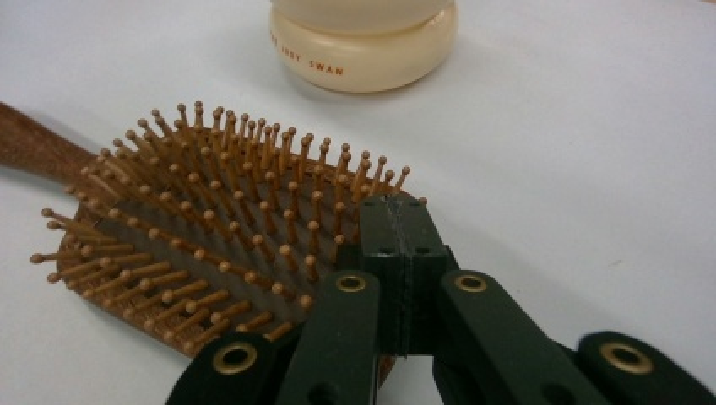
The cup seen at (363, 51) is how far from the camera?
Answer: 173 mm
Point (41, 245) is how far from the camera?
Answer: 150 mm
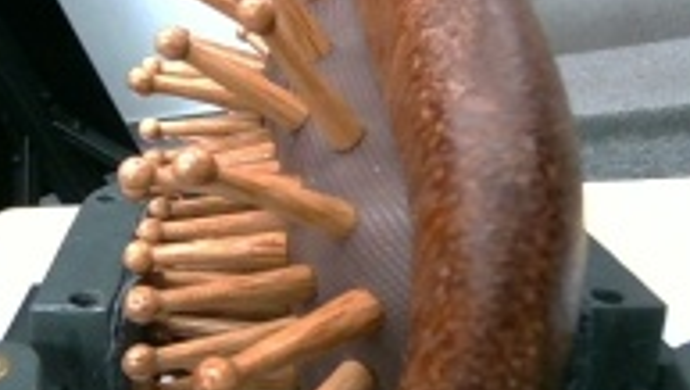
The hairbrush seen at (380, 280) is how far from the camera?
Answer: 78 mm
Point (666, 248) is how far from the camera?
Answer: 364 mm
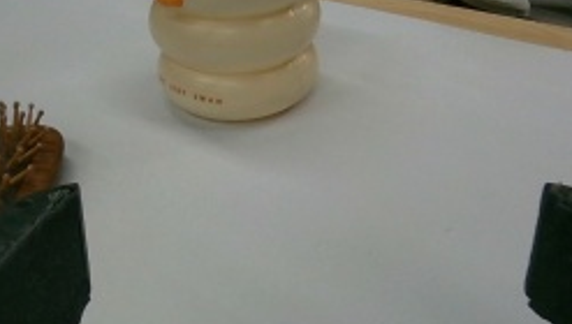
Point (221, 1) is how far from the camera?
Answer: 257 mm
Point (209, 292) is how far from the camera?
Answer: 208 mm
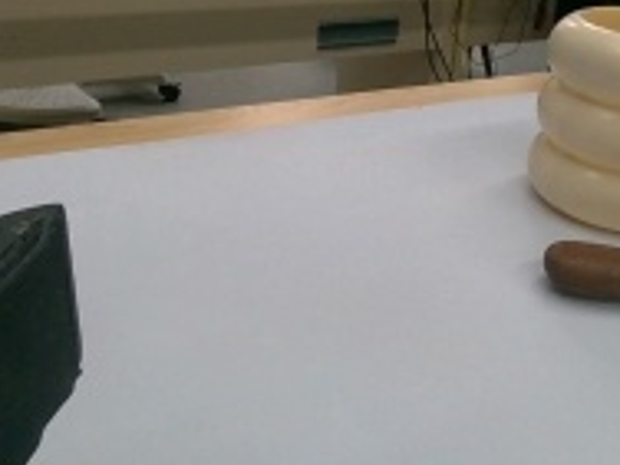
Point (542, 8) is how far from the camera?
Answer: 1793 mm
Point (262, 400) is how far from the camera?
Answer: 246 mm
